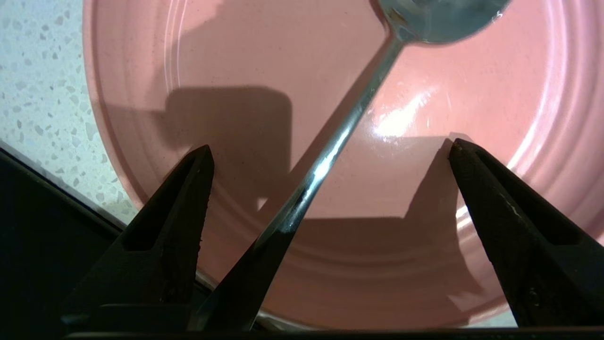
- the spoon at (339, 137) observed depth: 118 mm
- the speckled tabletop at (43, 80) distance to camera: 130 mm
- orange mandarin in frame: no
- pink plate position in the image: (212, 62)
